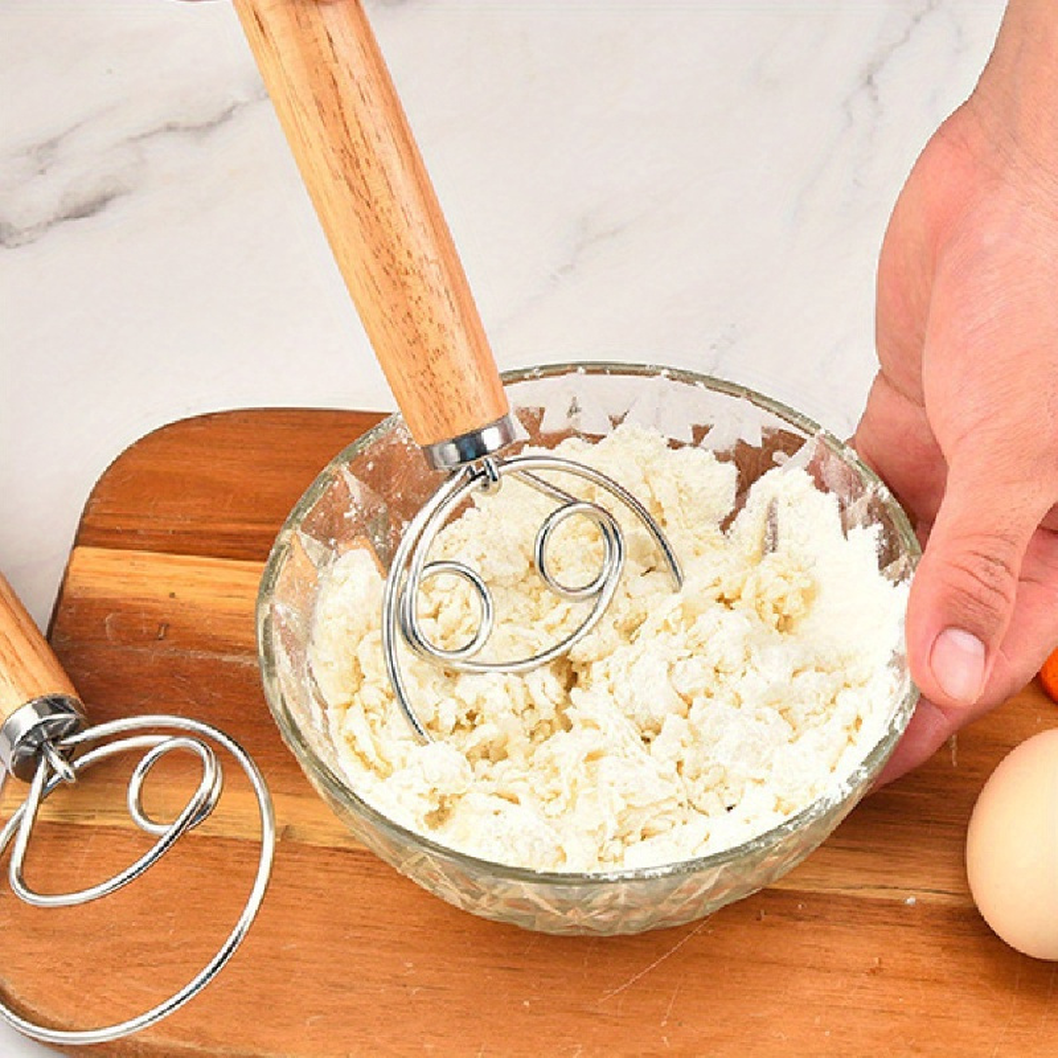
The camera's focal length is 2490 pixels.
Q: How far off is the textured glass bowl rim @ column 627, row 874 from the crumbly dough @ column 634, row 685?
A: Approx. 6.5 cm
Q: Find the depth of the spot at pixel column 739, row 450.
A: Approx. 65.3 cm
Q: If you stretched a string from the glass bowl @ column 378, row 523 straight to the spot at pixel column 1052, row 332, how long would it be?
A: Approx. 17.9 cm
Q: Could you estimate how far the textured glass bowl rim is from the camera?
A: Approx. 53.8 cm
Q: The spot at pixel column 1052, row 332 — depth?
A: Approx. 59.5 cm
